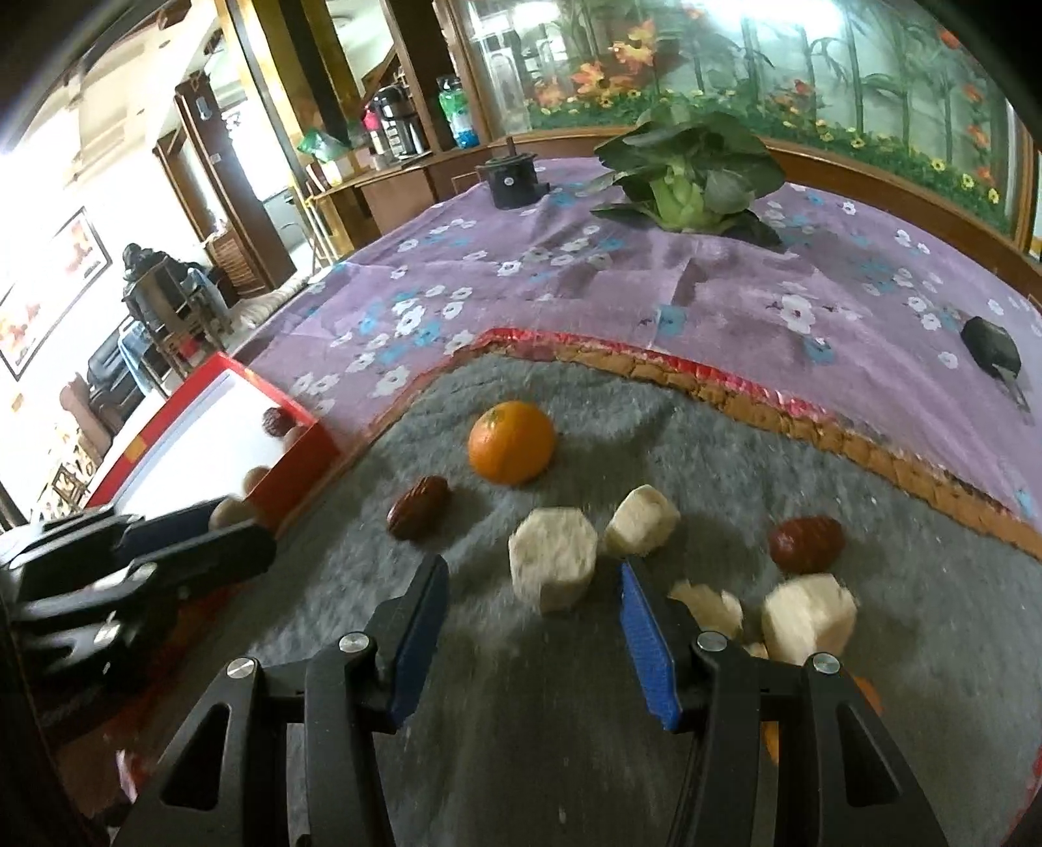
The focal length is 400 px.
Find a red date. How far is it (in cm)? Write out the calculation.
Location: (419, 506)
Edges: (394, 537), (448, 483)
Apparent size = √((448 - 394)² + (537 - 483)²) = 76 px
Physical size ≈ 3.0 cm
Distance from the camera = focal length × physical size / apparent size = 400 × 3.0 / 76 = 15.8 cm
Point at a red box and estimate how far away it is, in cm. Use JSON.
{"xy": [288, 457], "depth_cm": 17.0}
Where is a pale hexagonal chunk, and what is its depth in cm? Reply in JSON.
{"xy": [551, 566], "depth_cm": 11.0}
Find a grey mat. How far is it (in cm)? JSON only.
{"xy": [651, 748], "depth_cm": 9.2}
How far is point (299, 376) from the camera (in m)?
0.274
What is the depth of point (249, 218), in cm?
234.9
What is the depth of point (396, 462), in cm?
18.1
